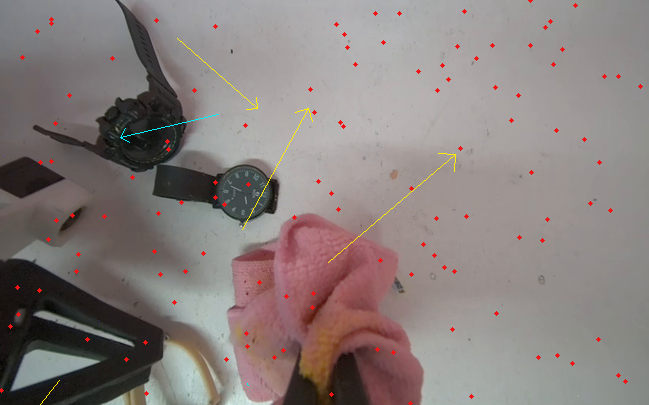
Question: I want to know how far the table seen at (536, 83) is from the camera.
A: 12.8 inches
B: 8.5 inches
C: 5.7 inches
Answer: B

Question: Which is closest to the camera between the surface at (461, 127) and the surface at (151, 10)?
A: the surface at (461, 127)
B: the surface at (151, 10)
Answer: A

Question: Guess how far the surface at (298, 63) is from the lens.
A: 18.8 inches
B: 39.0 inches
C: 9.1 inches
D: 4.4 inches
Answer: C

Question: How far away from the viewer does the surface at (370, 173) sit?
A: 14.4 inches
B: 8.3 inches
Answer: B

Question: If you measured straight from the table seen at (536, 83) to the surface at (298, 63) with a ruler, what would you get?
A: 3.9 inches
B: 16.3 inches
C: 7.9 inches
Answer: C

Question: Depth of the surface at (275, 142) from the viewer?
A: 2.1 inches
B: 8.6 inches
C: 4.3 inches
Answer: B

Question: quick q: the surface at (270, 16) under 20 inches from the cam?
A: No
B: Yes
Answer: B

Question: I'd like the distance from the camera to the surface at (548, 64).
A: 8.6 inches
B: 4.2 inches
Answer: A

